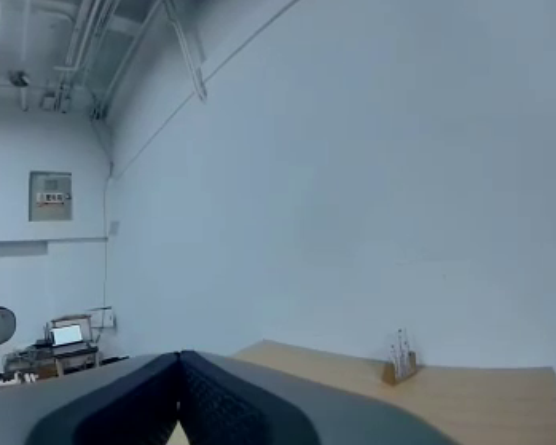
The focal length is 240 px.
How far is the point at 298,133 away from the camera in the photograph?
90.5 centimetres

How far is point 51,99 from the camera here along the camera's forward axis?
1531 mm

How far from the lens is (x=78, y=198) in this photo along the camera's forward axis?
1809mm

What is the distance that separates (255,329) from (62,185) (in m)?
2.23

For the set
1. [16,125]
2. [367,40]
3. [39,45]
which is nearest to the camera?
[367,40]

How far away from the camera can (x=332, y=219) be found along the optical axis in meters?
0.84

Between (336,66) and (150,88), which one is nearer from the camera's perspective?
(336,66)

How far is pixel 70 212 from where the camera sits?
1727 millimetres

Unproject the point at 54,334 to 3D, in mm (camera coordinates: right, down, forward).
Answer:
(-1725, 935, 1259)

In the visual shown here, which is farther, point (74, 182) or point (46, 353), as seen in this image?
point (74, 182)

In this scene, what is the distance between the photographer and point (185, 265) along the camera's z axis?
1.31 meters

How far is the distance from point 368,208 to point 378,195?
0.154 feet

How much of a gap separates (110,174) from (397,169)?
8.184ft

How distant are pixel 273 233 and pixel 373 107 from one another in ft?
1.82

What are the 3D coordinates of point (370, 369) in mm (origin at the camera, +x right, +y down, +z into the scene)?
(297, 415, 675)

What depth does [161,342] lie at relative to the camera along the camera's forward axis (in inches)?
57.54

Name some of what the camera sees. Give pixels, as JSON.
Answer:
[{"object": "holder", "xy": [402, 359]}]

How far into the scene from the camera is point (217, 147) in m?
1.15
